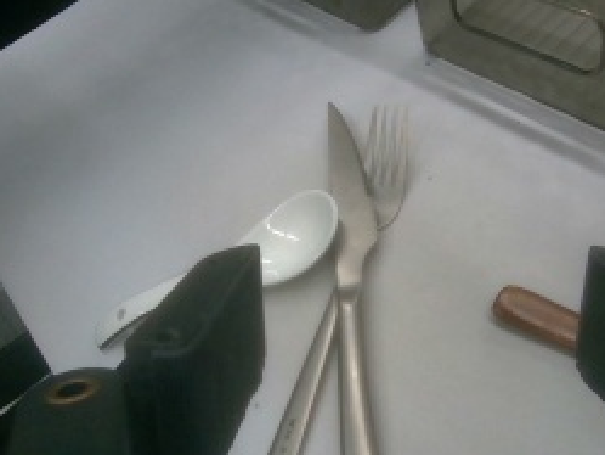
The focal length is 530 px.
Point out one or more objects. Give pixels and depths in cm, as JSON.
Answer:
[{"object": "knife", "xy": [351, 232], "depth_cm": 24.7}, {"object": "white spoon", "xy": [285, 232], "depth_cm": 25.5}, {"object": "brown handle", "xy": [533, 315], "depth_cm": 19.6}]

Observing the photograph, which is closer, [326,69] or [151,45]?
[326,69]

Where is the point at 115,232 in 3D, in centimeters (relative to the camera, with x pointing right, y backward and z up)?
(-10.3, -31.3, -0.3)

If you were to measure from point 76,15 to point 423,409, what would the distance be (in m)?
0.442

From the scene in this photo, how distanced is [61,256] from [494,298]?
0.238m

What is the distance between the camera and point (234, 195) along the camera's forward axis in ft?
0.980

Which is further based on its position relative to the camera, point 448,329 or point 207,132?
point 207,132

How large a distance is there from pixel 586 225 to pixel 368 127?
12.9 centimetres

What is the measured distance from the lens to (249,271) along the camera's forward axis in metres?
0.092

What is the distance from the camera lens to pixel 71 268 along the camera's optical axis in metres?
0.308

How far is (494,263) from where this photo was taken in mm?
222

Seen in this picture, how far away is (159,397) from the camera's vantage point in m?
0.069

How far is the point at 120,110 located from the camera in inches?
14.95

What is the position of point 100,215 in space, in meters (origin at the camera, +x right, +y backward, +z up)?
(-0.115, -0.325, 0.007)

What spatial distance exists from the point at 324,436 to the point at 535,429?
81 mm

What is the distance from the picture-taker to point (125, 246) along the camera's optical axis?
0.304 meters

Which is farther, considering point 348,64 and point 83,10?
point 83,10

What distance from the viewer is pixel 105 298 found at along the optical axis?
11.30 inches
